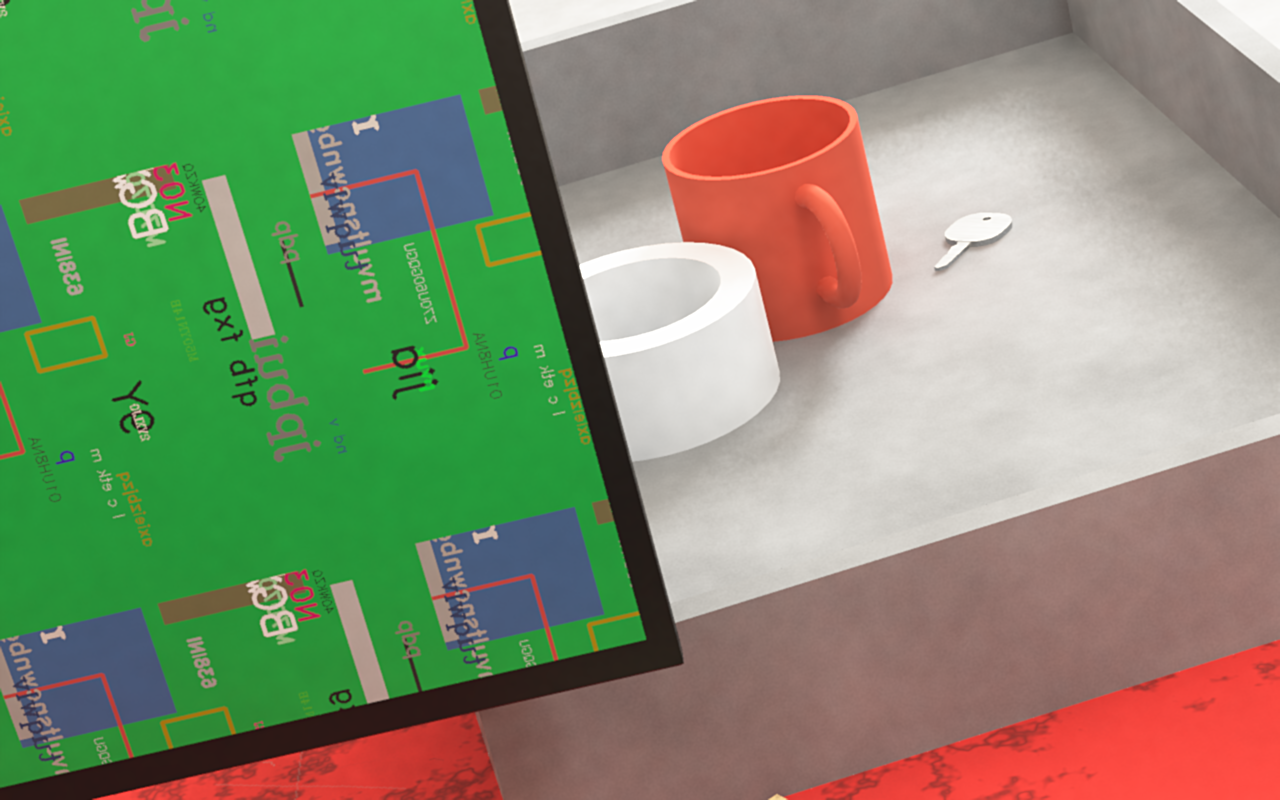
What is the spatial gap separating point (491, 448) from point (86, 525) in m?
0.119

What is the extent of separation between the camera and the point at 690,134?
1441mm

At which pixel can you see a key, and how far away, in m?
(973, 234), 1.455 m

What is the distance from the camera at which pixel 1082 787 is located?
106.3 centimetres

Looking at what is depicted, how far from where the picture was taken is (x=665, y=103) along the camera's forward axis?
5.329 feet

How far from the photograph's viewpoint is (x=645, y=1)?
451.4cm

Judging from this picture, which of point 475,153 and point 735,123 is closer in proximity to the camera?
point 475,153

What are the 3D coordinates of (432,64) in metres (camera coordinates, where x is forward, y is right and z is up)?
(0.904, -0.056, 0.091)

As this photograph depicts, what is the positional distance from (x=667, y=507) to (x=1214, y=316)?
0.773 ft

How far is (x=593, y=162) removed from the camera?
1629 millimetres

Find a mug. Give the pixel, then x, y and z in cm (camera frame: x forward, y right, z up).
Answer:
[787, 209], at (138.4, 6.1, 7.9)

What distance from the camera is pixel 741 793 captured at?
109.6 centimetres

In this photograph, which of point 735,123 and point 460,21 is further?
point 735,123

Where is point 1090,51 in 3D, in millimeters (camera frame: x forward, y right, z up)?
(1624, 220, 170)

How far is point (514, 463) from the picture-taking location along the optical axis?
0.956 meters

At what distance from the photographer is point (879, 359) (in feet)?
4.500

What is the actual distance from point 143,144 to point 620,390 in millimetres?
441

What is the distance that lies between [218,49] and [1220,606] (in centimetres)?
40.4

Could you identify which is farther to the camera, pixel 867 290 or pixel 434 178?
pixel 867 290
